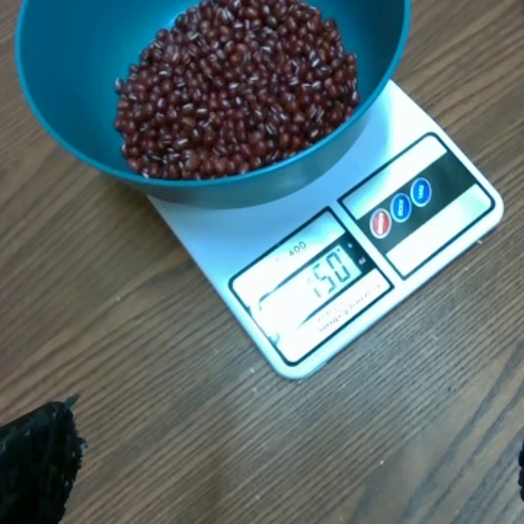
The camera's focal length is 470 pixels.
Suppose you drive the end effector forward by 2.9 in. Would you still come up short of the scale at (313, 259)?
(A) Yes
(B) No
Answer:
(A)
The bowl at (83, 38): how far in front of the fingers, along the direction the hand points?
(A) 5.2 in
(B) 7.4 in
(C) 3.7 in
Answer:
(B)
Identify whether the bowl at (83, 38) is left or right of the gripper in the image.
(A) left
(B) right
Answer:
(A)
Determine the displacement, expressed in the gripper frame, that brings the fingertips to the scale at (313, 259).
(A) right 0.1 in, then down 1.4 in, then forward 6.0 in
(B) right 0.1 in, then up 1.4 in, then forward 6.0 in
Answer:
(A)
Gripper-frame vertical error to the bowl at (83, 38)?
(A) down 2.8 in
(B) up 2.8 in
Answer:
(B)
